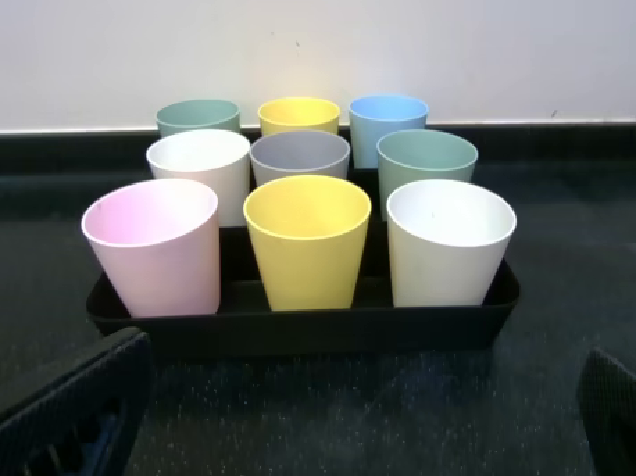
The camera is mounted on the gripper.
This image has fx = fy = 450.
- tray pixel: (311, 329)
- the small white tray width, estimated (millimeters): not in this picture
